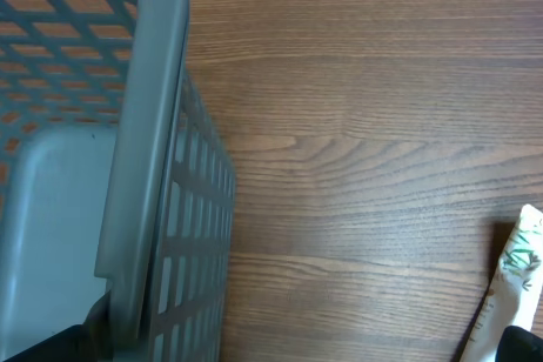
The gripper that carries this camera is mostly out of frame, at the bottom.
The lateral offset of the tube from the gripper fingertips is 19.5 cm right.
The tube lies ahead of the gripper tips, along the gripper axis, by 19.3 cm.
